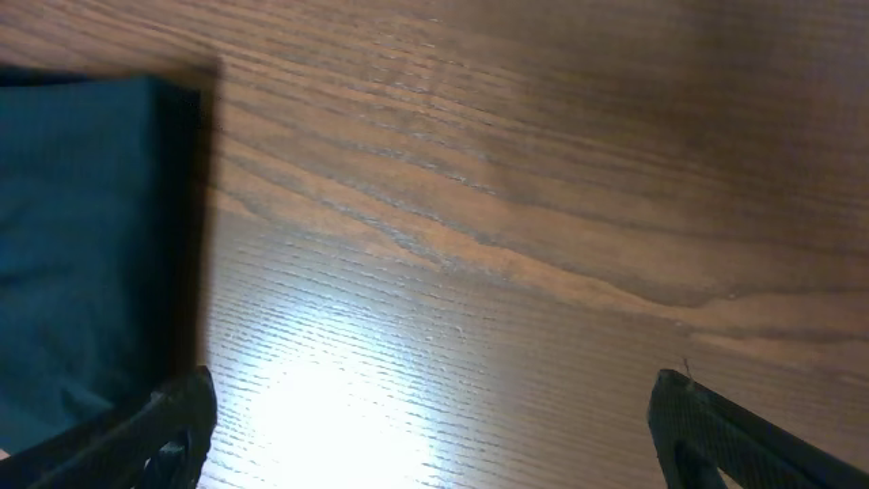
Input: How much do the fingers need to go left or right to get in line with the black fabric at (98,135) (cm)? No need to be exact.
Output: left: 19 cm
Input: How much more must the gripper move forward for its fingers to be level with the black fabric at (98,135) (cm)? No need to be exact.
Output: approximately 17 cm
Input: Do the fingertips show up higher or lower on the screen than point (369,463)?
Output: higher
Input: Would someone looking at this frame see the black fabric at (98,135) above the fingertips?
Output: yes
